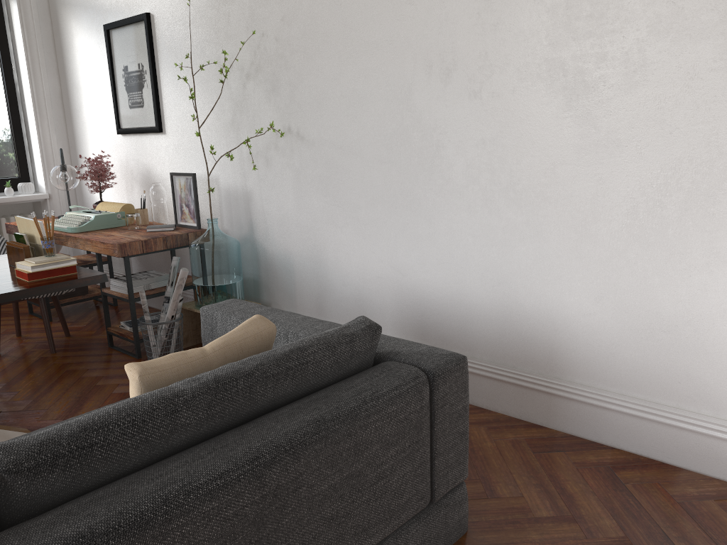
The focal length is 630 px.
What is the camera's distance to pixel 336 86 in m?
3.37

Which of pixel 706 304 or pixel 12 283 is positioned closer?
pixel 706 304

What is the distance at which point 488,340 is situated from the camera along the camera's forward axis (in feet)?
10.0

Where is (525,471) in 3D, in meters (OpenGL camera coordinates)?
(0.65, -0.74, -2.52)

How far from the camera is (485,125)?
283 centimetres

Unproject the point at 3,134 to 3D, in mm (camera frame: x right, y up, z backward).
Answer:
(-3147, 1326, -5499)

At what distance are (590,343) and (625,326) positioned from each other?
0.18m

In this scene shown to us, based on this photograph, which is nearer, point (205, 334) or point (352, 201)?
point (205, 334)

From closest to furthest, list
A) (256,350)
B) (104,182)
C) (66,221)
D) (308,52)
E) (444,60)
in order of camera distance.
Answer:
(256,350)
(444,60)
(308,52)
(66,221)
(104,182)

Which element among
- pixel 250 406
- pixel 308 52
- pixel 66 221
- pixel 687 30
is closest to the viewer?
pixel 250 406

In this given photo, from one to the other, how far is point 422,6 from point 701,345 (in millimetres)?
1909

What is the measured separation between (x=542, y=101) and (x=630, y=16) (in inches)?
17.4

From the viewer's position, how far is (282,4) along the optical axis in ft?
11.5

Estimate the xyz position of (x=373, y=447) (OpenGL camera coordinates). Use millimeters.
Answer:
(26, -438, -1712)

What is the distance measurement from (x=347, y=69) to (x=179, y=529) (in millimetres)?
2616

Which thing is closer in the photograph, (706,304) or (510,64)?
(706,304)

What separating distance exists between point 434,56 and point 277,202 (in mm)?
1397

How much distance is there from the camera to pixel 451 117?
9.64 feet

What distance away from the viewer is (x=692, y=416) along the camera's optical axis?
246 centimetres

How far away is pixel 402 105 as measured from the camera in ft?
10.2

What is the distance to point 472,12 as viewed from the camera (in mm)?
2759

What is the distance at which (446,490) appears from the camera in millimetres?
2019

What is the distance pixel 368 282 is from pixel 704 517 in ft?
6.37
